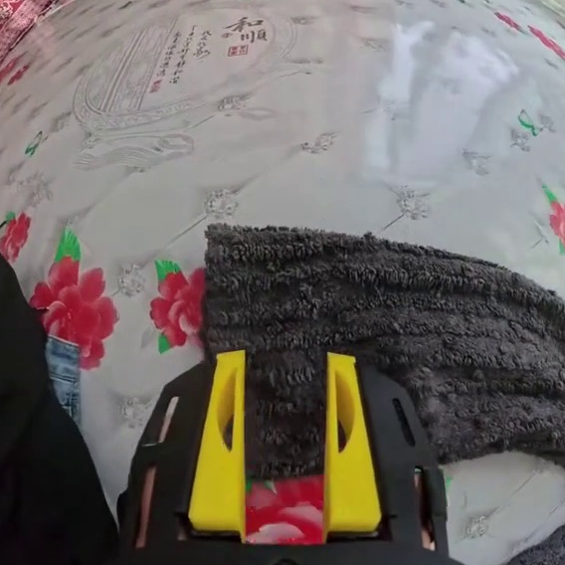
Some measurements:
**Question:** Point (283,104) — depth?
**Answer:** About 31.0cm

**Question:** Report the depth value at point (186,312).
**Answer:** About 25.8cm

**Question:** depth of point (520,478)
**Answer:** About 19.3cm

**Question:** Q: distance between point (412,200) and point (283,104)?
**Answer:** About 18.4cm

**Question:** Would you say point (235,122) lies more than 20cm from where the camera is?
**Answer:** Yes

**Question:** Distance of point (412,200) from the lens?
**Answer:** About 27.4cm

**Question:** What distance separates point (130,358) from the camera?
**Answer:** About 25.2cm

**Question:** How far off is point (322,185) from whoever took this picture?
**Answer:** About 28.1cm

